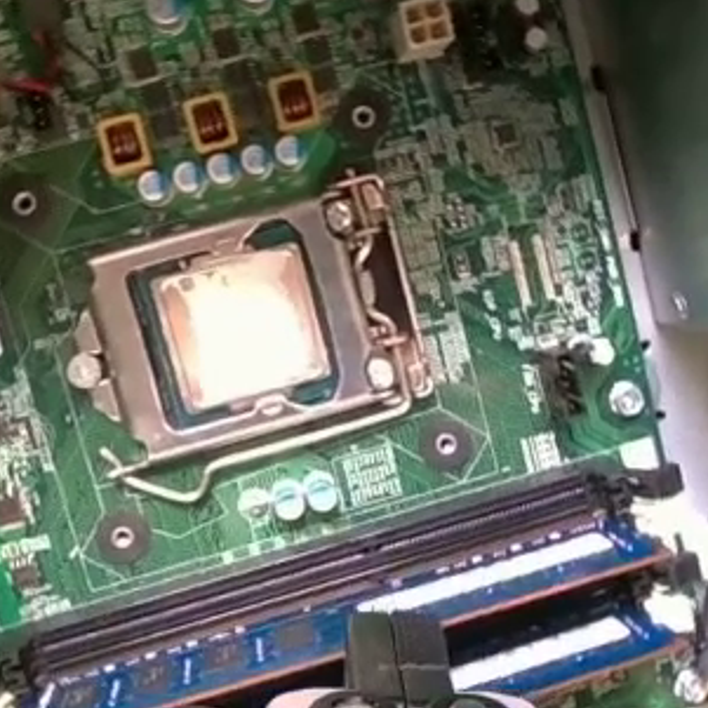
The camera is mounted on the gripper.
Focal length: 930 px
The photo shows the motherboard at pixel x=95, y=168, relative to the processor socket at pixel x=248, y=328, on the left.
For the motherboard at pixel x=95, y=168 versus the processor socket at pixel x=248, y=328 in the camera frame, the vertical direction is up.
